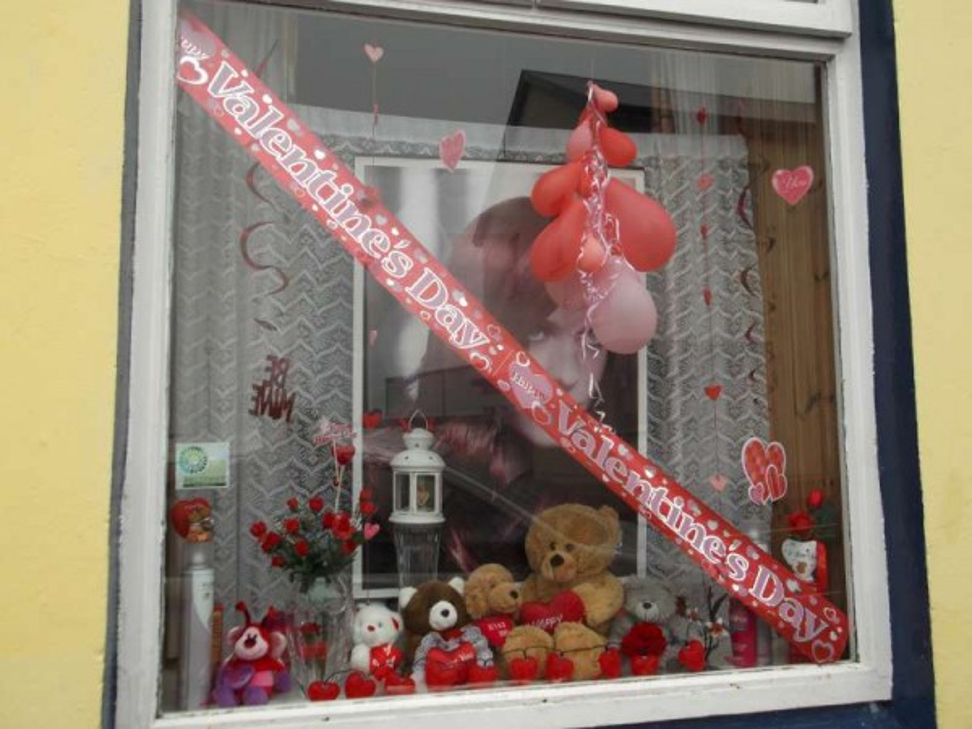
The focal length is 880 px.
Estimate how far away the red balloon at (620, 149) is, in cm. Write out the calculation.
Edge pixels: (613, 127), (613, 167)
Real span ≈ 10.7 cm
Span in pixels = 167 - 127 = 40 px
Distance from the camera = focal length · real span / span in pixels = 880 · 10.7 / 40 = 235.4 cm
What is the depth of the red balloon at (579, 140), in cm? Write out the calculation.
Edge pixels: (586, 120), (572, 160)
Real span ≈ 11.4 cm
Span in pixels = √((586 - 572)² + (160 - 120)²) = 42 px
Distance from the camera = focal length · real span / span in pixels = 880 · 11.4 / 42 = 238.9 cm
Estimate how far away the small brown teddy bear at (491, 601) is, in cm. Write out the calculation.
Edge pixels: (495, 563), (495, 649)
Real span ≈ 23.4 cm
Span in pixels = 649 - 563 = 86 px
Distance from the camera = focal length · real span / span in pixels = 880 · 23.4 / 86 = 239.4 cm
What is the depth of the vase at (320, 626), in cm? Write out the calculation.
Edge pixels: (333, 575), (339, 692)
Real span ≈ 29.8 cm
Span in pixels = √((339 - 333)² + (692 - 575)²) = 117 px
Distance from the camera = focal length · real span / span in pixels = 880 · 29.8 / 117 = 224.1 cm
